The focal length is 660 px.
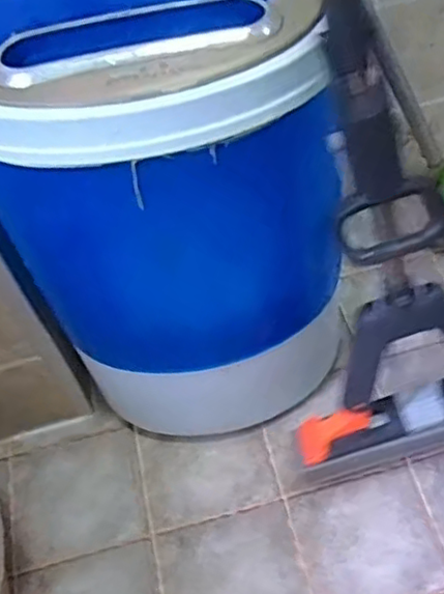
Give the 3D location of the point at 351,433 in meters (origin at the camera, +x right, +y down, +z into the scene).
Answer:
(0.136, 0.143, 0.671)

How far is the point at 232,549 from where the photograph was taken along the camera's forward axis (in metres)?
0.694

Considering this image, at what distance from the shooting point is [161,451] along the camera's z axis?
30.68 inches

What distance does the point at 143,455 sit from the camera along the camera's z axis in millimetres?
779

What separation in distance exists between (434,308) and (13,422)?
51.8 cm

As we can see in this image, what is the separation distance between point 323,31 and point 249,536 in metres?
0.499

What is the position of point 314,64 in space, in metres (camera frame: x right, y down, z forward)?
(0.063, -0.151, 0.457)

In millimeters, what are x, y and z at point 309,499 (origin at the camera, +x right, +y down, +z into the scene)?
(99, 227, 717)

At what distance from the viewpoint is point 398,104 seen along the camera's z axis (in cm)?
73.4

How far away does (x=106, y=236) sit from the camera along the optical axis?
630 millimetres

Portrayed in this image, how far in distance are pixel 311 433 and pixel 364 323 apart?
15.9 centimetres

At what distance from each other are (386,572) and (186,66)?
0.510 metres

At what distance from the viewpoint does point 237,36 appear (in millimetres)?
483

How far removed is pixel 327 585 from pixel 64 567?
28.1 cm

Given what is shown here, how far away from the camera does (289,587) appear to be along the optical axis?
2.150ft

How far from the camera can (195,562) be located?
69.1cm

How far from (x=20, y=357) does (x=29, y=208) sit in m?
0.203

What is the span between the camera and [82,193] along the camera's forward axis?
605 mm
